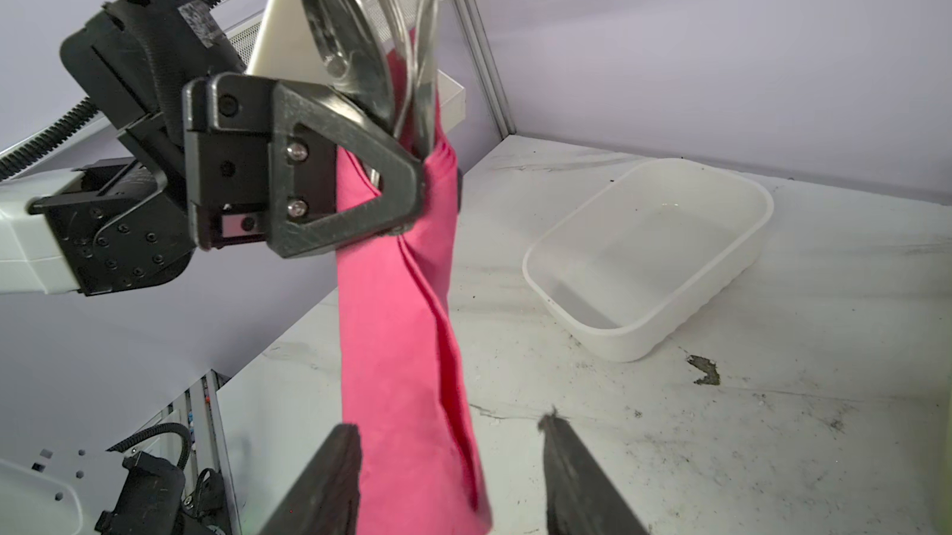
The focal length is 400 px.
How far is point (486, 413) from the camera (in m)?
0.428
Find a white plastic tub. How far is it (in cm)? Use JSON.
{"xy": [646, 262], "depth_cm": 48.0}
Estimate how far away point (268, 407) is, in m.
0.567
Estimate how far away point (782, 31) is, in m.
0.437
